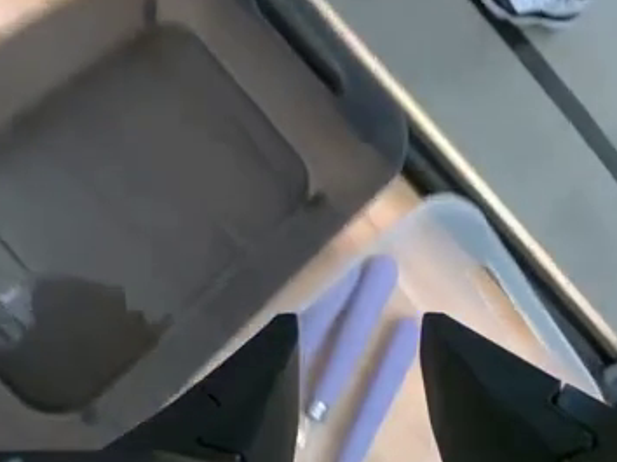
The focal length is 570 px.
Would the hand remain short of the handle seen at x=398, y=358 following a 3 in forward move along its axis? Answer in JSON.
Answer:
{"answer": true}
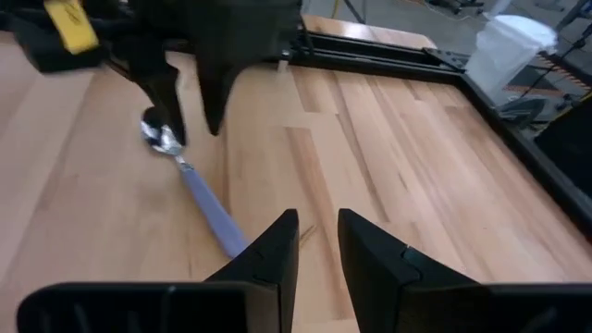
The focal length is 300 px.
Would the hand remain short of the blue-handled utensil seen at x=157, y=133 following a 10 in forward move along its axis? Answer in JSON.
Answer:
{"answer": false}
